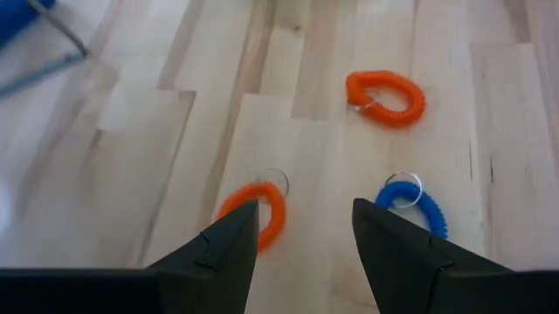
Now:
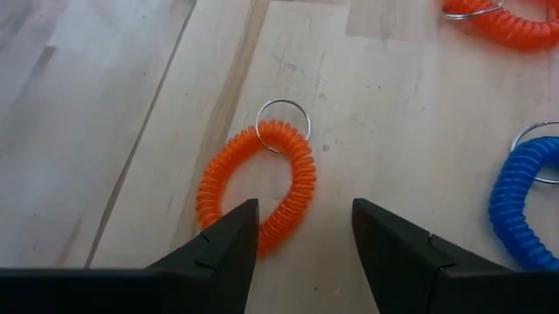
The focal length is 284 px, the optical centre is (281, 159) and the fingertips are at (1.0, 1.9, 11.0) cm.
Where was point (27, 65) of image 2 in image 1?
[85, 143]
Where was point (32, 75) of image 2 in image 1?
[90, 149]
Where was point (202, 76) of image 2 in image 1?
[202, 146]
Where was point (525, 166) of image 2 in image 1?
[383, 199]
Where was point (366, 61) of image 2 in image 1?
[303, 135]
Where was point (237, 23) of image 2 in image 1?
[223, 108]
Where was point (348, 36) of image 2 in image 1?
[292, 118]
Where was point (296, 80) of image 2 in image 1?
[261, 148]
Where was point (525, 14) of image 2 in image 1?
[396, 104]
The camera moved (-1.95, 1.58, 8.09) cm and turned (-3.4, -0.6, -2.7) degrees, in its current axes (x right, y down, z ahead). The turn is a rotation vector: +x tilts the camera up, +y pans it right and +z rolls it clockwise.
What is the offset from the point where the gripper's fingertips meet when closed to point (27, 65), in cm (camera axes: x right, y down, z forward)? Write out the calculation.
In image 1: (85, 143)
Lens distortion: small
Corrected for the turn = (85, 143) rotated by (3.4, 0.6, 2.7) degrees = (90, 117)
Disparity in x = 90 - 27 = 63 px
Pixels from centre = 90 - 281 = -191 px
Depth = (focal length · move right - pixels from centre · move ahead) / disparity = (284 · (-1.95) - (-191) · 8.09) / 63 = (-553.8 - (-1545.19)) / 63 = 991.39 / 63 = 15.7 cm
Right of the camera ≈ -14.2 cm
Down from the camera ≈ -5.3 cm
Offset = (right, down, depth) - fingertips = (-14.2, -5.3, 15.7) - (1.0, 1.9, 11.0) = (-15.2, -7.2, 4.7) cm
Is that point where the fingertips would close? no
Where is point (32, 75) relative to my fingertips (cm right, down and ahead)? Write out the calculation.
In image 1: (90, 149)
Lens distortion: small
Corrected for the turn = (90, 149) rotated by (3.4, 0.6, 2.7) degrees = (94, 123)
Disparity in x = 94 - 32 = 62 px
Pixels from centre = 94 - 281 = -187 px
Depth = (focal length · move right - pixels from centre · move ahead) / disparity = (284 · (-1.95) - (-187) · 8.09) / 62 = (-553.8 - (-1512.83)) / 62 = 959.03 / 62 = 15.5 cm
Right of the camera ≈ -13.8 cm
Down from the camera ≈ -4.6 cm
Offset = (right, down, depth) - fingertips = (-13.8, -4.6, 15.5) - (1.0, 1.9, 11.0) = (-14.8, -6.5, 4.5) cm
Is that point where the fingertips would close? no
